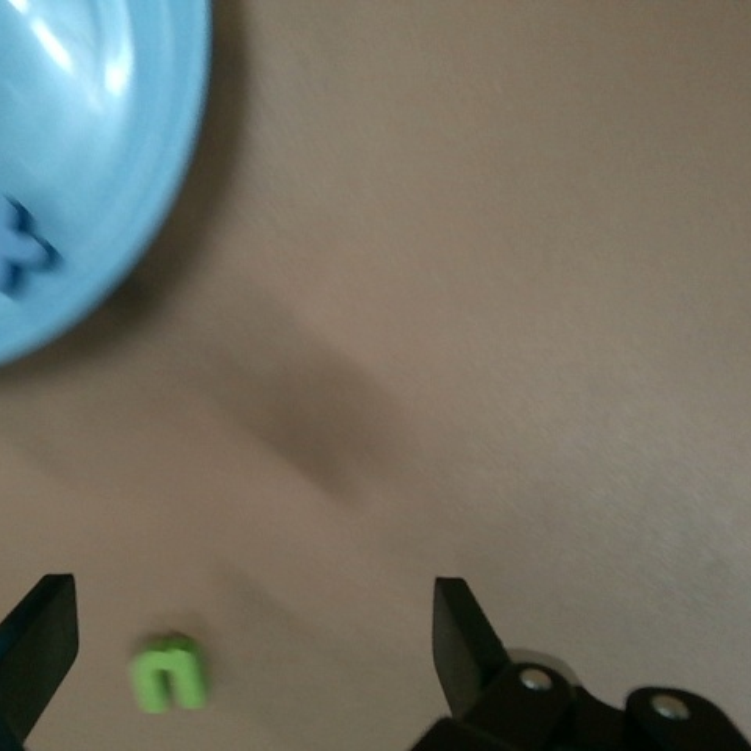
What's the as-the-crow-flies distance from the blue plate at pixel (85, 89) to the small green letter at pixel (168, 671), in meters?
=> I'd say 0.202 m.
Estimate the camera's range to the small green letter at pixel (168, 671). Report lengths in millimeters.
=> Roughly 224 mm.
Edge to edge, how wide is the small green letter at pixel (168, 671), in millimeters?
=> Something like 26 mm.
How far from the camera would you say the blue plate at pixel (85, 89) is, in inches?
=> Roughly 7.3 in from the viewpoint.
